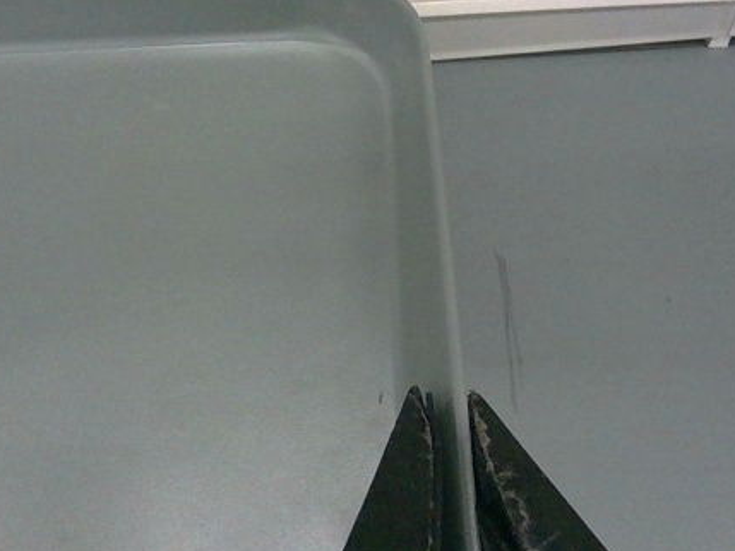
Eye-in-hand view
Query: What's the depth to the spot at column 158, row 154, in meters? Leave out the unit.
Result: 0.142
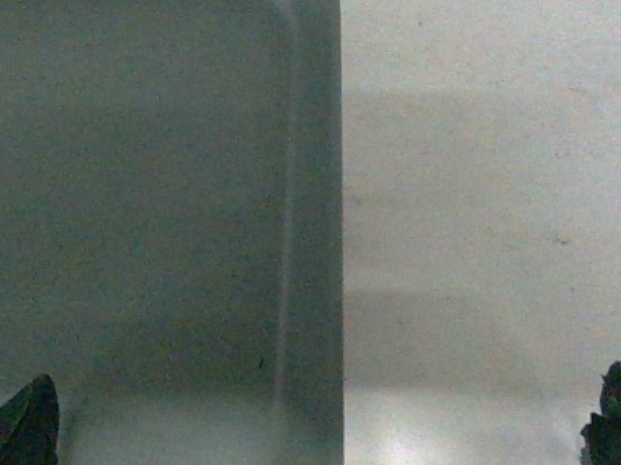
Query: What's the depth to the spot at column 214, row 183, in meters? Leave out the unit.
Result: 0.130
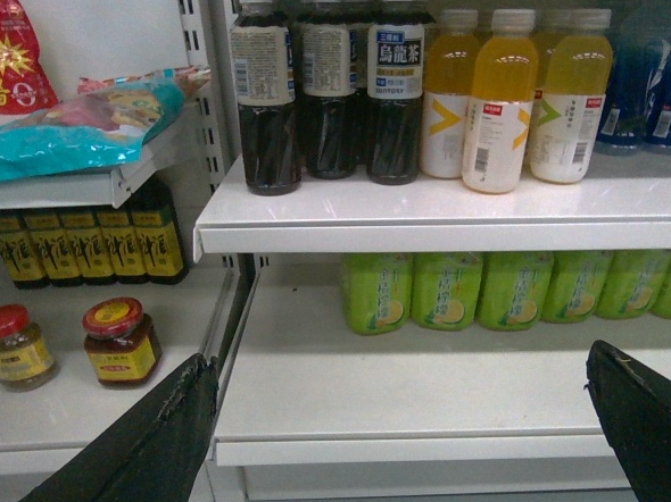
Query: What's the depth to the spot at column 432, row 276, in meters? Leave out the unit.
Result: 0.676
